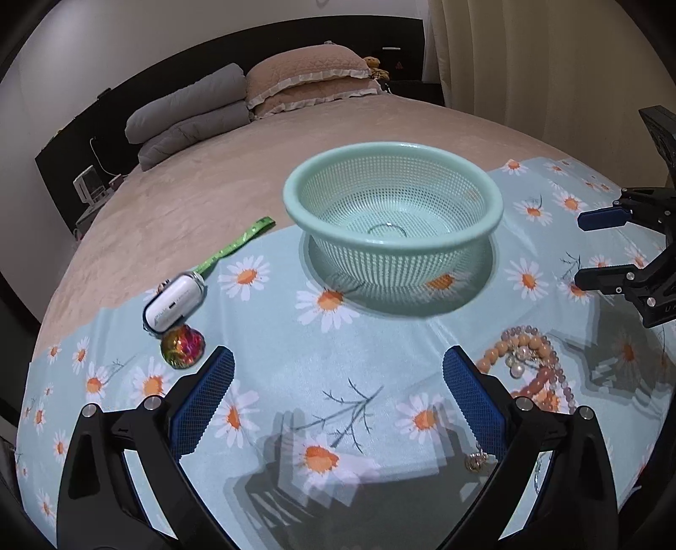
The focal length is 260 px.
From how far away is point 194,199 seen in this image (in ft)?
1.489

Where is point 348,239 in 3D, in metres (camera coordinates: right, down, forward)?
(0.008, -0.023, 0.171)

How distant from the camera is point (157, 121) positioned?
0.832 meters

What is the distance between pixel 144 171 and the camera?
35.70 inches

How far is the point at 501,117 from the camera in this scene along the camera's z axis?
3.437ft

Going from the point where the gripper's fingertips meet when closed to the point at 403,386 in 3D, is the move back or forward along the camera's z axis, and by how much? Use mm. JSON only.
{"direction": "forward", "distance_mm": 41}

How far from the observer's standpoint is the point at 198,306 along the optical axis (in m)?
0.255

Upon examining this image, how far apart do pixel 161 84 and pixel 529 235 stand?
5.963ft

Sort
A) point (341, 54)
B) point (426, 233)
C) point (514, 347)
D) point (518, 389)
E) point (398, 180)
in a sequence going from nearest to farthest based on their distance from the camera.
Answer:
point (518, 389)
point (514, 347)
point (426, 233)
point (398, 180)
point (341, 54)

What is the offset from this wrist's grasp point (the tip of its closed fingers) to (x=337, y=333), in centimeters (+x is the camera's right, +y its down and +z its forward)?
(0.0, 1.3, 7.8)

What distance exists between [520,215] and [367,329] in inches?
10.10

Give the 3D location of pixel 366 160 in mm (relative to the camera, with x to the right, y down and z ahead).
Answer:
(38, -144, 306)

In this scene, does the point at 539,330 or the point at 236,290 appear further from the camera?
the point at 236,290

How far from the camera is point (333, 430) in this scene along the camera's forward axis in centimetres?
15.6

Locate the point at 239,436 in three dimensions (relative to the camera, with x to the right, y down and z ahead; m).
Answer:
(-0.072, 0.119, 0.155)

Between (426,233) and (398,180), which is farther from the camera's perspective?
(398,180)

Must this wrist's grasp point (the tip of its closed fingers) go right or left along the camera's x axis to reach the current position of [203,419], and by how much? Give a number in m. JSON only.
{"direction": "left", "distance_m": 0.049}

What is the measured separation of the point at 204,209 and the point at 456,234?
0.408m

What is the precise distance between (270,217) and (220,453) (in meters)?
0.287

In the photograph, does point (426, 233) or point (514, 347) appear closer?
point (514, 347)

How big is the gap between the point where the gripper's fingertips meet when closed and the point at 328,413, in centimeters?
7.1

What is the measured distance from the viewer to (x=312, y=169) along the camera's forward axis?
27.0 cm

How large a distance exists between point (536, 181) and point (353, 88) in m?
1.133

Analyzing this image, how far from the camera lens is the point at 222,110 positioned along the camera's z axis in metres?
0.960

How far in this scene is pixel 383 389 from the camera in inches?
6.80

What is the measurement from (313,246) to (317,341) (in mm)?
115

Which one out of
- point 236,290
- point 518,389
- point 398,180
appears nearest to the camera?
point 518,389
